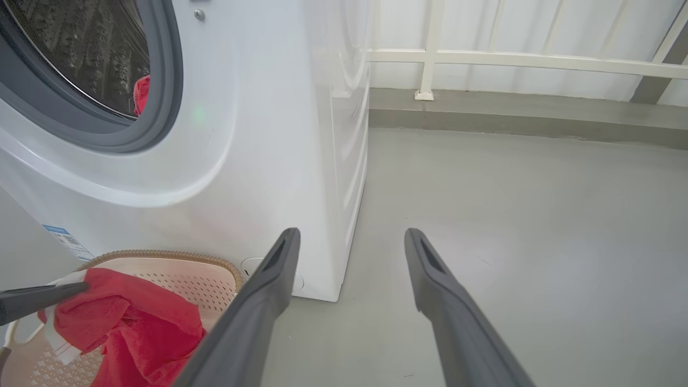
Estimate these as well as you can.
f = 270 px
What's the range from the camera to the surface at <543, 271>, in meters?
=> Approximately 0.535 m.
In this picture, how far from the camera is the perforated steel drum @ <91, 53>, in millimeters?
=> Approximately 498 mm.
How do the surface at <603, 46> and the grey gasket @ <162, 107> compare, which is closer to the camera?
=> The grey gasket @ <162, 107>.
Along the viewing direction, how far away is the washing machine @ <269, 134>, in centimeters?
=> Approximately 26.2 cm.
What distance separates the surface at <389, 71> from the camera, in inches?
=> Approximately 43.4 in.
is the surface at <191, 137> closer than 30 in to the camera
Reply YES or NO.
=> YES.
